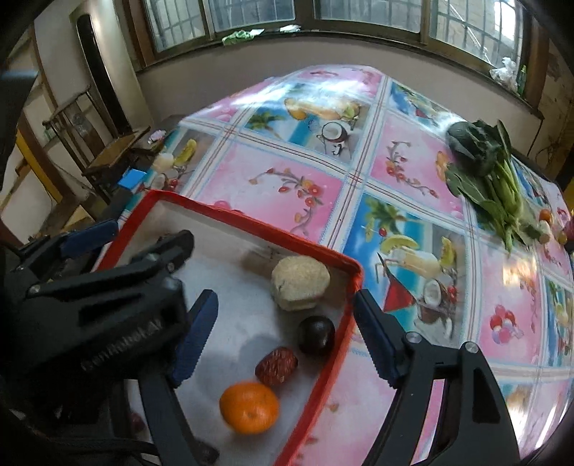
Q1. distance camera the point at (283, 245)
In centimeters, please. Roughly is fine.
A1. About 16 centimeters.

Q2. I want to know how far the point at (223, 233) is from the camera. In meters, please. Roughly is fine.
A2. 0.18 meters, roughly.

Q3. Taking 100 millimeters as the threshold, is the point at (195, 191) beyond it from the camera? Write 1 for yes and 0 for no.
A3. 1

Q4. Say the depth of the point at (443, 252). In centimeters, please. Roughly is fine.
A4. It's roughly 16 centimeters from the lens.

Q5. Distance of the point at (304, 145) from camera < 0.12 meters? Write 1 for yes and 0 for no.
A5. 0

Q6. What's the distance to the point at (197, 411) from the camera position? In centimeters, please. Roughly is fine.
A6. Maybe 11 centimeters.

